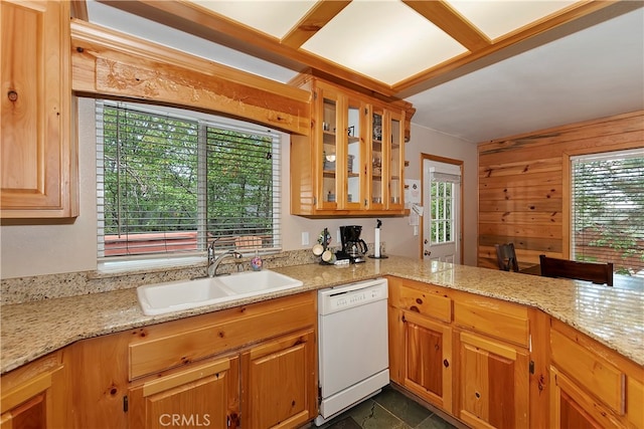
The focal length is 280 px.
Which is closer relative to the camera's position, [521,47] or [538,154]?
[521,47]

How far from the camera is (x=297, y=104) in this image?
6.71 ft

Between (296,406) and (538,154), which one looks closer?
(296,406)

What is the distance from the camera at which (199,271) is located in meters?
1.85

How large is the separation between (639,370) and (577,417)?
432 mm

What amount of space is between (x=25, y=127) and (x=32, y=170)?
0.56 feet

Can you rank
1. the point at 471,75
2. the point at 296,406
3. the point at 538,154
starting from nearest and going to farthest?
the point at 296,406 → the point at 471,75 → the point at 538,154

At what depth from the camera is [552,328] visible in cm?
129

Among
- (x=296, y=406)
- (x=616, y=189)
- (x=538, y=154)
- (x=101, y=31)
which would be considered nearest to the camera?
(x=101, y=31)

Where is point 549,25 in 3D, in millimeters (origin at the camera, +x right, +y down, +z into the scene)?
(1166, -968, 1429)

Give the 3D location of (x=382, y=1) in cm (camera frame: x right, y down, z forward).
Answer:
(29, -100, 131)

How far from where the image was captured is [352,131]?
7.73ft

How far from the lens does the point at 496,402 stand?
153 cm

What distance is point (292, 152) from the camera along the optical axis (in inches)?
90.0

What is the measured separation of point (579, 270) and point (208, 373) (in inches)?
96.0

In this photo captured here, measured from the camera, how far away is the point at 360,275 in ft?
6.38

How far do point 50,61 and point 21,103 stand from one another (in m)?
0.22

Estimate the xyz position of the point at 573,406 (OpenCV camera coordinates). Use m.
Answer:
(1.05, 0.80, 1.17)

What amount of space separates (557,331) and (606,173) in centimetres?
274

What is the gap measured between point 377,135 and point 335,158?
527 millimetres

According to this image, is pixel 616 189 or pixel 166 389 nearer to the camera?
pixel 166 389

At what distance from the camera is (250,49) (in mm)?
1688

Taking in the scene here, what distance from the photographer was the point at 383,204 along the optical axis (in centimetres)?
249
